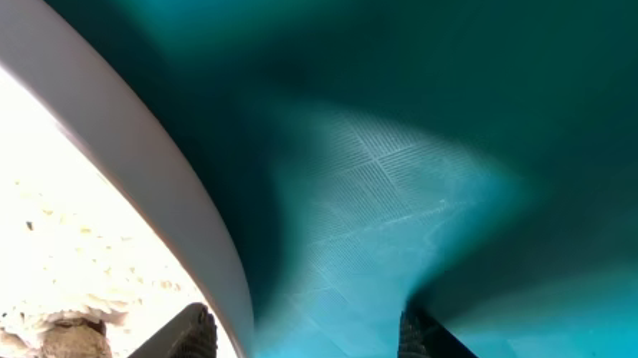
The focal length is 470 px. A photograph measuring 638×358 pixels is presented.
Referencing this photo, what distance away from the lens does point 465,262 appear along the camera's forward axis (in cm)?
8.4

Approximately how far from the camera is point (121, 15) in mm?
67

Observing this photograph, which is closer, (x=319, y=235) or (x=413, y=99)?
(x=413, y=99)

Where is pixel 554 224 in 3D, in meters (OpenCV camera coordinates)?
(0.036, 0.007, 0.073)

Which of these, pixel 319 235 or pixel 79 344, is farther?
pixel 79 344

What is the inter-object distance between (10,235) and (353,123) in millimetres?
83

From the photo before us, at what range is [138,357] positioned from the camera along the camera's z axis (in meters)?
0.070

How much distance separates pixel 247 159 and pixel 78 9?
0.034 meters

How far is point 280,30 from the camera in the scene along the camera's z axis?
0.062m

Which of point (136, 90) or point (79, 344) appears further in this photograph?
point (79, 344)

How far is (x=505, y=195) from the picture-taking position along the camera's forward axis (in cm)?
7.2

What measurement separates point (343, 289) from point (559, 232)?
43 millimetres

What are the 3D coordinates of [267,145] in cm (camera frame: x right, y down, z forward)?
(-0.8, -0.6, 7.6)

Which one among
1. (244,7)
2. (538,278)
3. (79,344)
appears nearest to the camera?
(244,7)

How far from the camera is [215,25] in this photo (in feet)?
0.210

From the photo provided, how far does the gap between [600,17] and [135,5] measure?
6.0 centimetres

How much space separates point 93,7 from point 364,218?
54mm

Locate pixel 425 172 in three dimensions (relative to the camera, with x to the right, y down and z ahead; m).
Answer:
(0.016, -0.001, 0.072)

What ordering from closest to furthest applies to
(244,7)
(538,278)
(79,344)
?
(244,7), (538,278), (79,344)

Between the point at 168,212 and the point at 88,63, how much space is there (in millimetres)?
23

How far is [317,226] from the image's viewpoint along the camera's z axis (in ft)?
0.284

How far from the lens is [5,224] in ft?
0.327

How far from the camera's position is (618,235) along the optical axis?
0.234ft
